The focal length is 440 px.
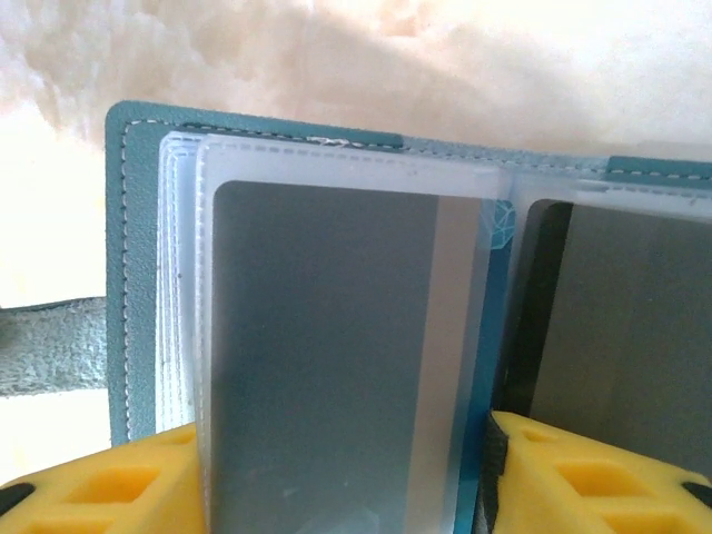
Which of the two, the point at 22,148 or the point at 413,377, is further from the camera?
the point at 22,148

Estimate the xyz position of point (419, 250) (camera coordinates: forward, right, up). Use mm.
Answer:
(75, 11, 4)

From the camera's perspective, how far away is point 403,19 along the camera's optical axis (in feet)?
0.370

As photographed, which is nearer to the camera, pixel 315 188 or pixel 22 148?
pixel 315 188

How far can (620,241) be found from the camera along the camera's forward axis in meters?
0.077

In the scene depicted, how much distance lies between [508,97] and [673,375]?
0.067 metres

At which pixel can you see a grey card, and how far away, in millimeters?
(323,356), 76 millimeters

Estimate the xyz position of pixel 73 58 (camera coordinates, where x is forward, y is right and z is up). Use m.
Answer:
(0.195, -0.127, 0.096)

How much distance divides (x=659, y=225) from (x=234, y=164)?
73 millimetres

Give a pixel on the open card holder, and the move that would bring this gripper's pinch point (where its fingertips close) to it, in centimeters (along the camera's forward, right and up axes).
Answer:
(139, 278), offset (-0.5, -4.5, 3.4)

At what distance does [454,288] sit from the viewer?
0.252 feet

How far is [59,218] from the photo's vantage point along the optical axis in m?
0.208

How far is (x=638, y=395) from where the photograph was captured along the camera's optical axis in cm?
7.8

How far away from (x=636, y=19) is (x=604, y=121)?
2.0 centimetres

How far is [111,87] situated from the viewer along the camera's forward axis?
0.593 ft

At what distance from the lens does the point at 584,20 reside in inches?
3.61

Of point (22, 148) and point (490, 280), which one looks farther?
point (22, 148)

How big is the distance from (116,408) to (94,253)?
12.5 centimetres

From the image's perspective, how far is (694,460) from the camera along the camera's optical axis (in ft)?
0.246
